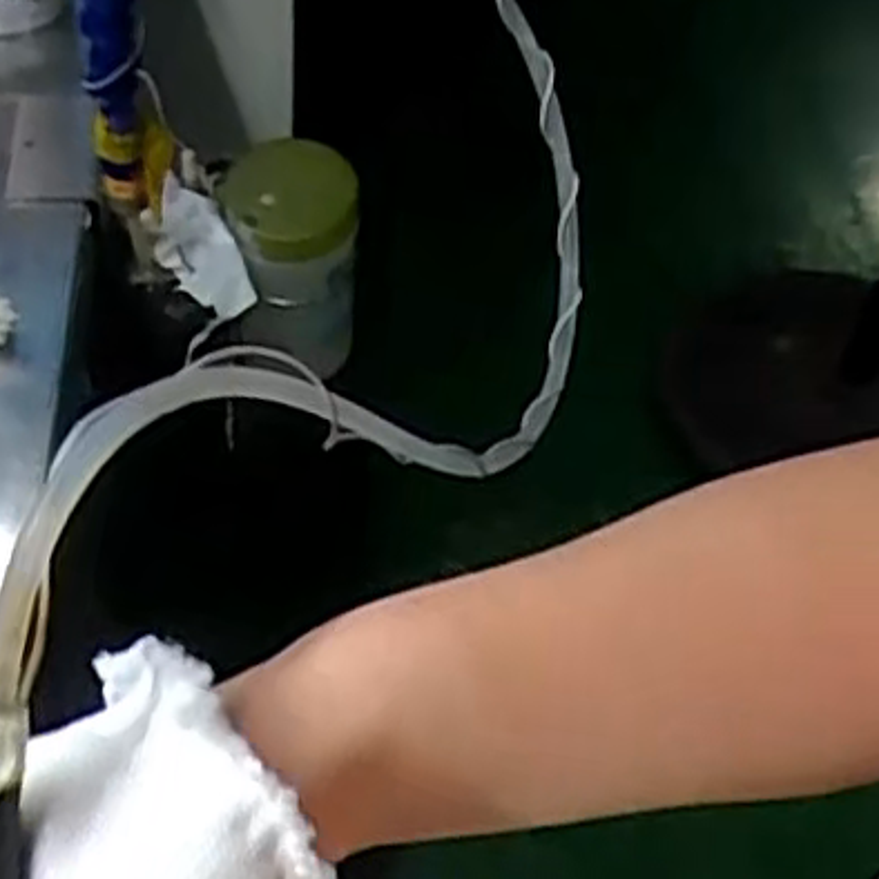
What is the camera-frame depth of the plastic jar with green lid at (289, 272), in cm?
80.2
